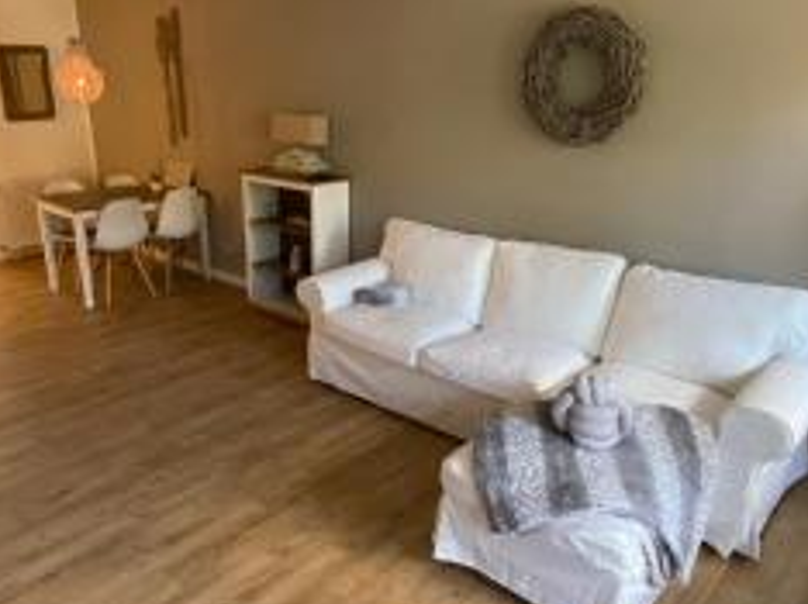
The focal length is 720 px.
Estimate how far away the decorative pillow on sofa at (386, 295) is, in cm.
398.0
